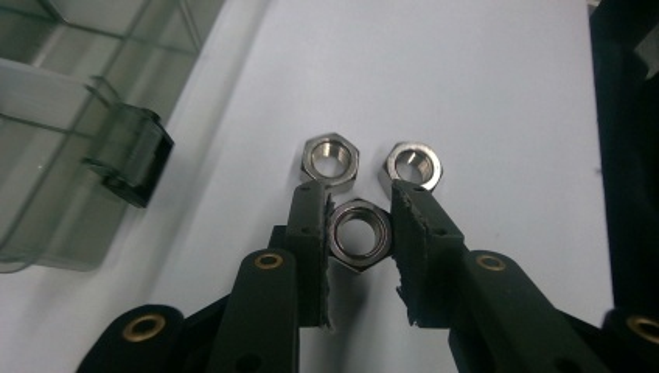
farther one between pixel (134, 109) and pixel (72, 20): Pixel (72, 20).
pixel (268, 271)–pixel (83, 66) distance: 136mm.
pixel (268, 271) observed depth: 66mm.
